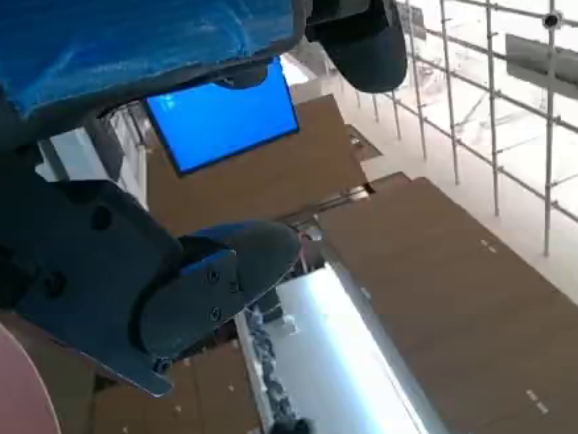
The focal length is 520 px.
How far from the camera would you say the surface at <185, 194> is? 3.19 m
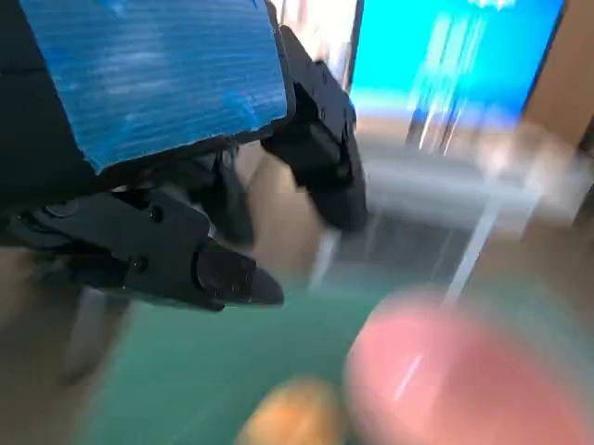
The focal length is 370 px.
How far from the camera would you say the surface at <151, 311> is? 0.43 m
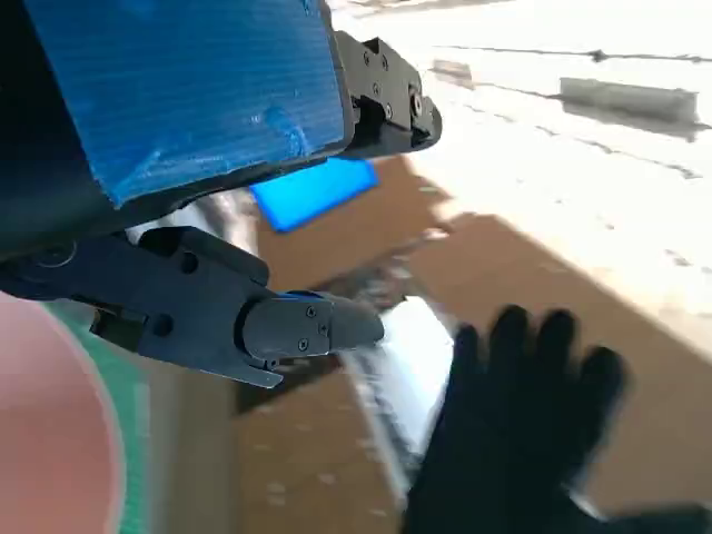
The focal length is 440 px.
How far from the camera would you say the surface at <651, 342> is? 2.24 m
